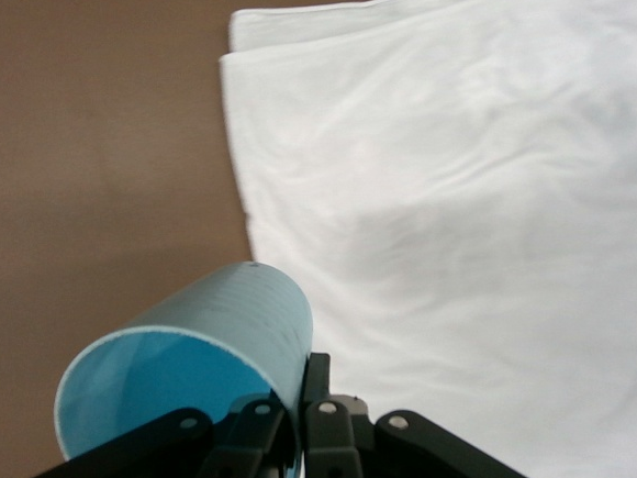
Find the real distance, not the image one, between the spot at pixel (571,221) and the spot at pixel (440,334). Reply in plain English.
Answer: From the spot at pixel (571,221) to the spot at pixel (440,334) it is 13.3 centimetres.
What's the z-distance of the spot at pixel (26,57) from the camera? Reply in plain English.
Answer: From the lens, the spot at pixel (26,57) is about 31.8 centimetres away.
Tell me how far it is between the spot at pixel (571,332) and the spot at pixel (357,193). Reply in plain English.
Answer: Straight-line distance, the spot at pixel (571,332) to the spot at pixel (357,193): 20.6 centimetres.
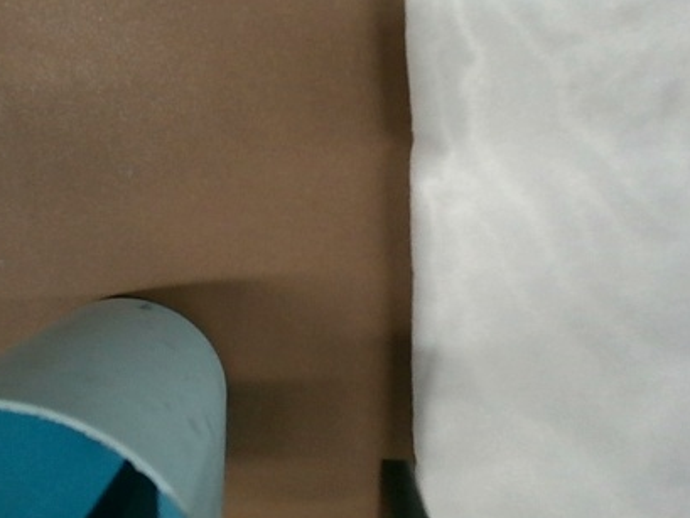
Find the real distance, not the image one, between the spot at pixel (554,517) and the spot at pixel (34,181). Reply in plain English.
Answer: From the spot at pixel (554,517) to the spot at pixel (34,181) it is 18.3 centimetres.
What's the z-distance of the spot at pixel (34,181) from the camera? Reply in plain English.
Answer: From the lens, the spot at pixel (34,181) is about 17.9 centimetres away.
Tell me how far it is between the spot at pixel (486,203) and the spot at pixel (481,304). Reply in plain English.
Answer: Straight-line distance, the spot at pixel (486,203) to the spot at pixel (481,304): 2.8 centimetres.
